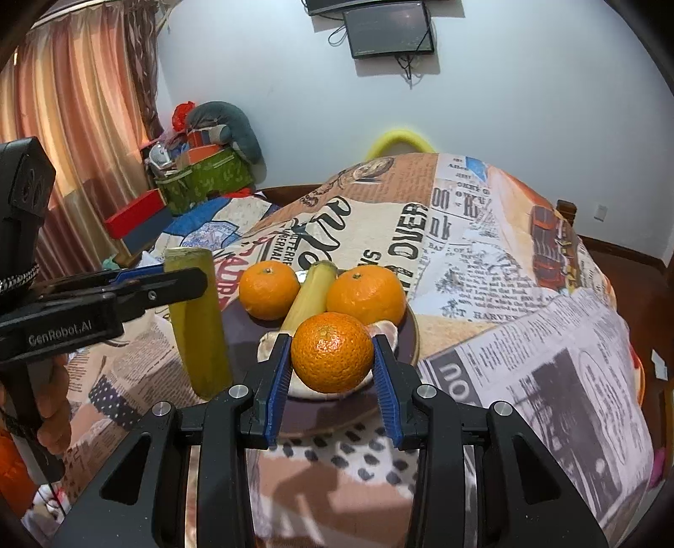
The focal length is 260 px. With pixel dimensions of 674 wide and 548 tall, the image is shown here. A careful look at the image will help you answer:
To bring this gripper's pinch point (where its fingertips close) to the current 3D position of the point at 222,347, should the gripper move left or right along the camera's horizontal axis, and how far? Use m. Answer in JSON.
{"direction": "left", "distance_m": 0.076}

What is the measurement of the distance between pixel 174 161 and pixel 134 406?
170.7cm

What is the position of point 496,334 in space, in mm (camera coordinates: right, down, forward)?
(145, 48, 189)

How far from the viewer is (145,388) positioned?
0.195 metres

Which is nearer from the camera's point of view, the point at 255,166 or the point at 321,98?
the point at 321,98

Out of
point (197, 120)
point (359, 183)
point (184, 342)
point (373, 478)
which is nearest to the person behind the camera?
point (373, 478)

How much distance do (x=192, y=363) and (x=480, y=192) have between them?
495 mm

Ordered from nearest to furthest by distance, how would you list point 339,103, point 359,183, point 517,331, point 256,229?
point 517,331, point 359,183, point 256,229, point 339,103

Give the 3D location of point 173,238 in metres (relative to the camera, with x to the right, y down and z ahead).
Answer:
(-0.576, -0.150, 0.834)

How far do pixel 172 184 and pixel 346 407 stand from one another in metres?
1.675

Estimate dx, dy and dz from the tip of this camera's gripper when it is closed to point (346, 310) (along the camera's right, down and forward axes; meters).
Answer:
(0.012, -0.012, 0.071)

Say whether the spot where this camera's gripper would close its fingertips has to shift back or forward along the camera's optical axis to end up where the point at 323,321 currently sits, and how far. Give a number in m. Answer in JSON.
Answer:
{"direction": "back", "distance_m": 0.019}

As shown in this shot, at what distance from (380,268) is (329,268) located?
2.61 inches

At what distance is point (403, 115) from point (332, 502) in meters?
1.401

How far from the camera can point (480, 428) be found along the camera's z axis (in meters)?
0.058

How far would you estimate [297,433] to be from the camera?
0.470 ft

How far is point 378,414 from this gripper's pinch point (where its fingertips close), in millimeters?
76

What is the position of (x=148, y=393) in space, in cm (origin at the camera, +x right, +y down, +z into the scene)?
(-17.8, 11.2, 19.1)

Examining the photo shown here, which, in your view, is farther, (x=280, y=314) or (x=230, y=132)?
(x=230, y=132)

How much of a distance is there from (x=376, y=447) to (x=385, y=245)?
0.840ft

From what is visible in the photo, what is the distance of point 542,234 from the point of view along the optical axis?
0.318 m

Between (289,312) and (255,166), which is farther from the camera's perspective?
(255,166)

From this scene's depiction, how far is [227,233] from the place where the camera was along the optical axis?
33.34 inches

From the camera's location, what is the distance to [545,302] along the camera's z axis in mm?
207

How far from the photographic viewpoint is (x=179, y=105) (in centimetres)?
138.1

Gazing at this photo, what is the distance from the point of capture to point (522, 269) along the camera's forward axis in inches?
9.99

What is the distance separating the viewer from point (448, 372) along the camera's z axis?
0.175 meters
